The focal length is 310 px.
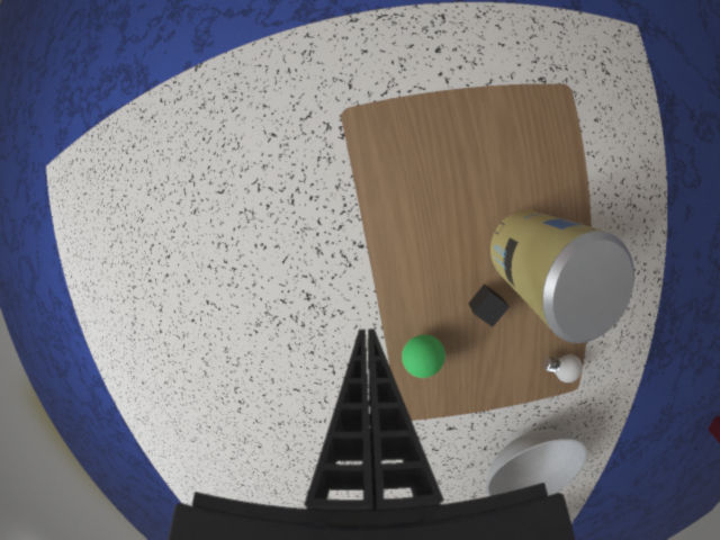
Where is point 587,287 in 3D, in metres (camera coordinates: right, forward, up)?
(0.121, 0.134, -0.009)

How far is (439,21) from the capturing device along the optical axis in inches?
8.08

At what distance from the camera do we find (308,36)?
0.736ft

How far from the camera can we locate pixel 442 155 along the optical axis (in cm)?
24.0

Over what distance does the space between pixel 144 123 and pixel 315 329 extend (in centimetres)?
30.7

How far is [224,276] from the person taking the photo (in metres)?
0.301

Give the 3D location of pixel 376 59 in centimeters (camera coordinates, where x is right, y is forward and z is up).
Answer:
(1.4, 22.4, 18.2)

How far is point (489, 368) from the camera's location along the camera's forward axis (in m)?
0.286

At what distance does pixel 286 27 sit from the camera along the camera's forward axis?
32.16 inches

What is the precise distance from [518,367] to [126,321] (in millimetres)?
502

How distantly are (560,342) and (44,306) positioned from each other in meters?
2.867

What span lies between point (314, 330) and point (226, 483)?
389 mm

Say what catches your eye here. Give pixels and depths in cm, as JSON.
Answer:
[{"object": "ball", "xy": [423, 356], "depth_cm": 25.1}, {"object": "bowl", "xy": [537, 462], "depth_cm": 31.0}, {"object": "bulb", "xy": [564, 367], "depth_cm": 25.0}, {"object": "can", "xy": [565, 272], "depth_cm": 13.4}, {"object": "block", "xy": [488, 305], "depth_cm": 24.5}]

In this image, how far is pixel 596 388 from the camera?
276mm

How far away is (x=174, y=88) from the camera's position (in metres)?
0.252

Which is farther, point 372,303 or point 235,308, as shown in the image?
point 235,308

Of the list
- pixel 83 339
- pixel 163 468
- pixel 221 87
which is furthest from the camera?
pixel 83 339

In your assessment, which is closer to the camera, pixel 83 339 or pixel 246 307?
pixel 246 307
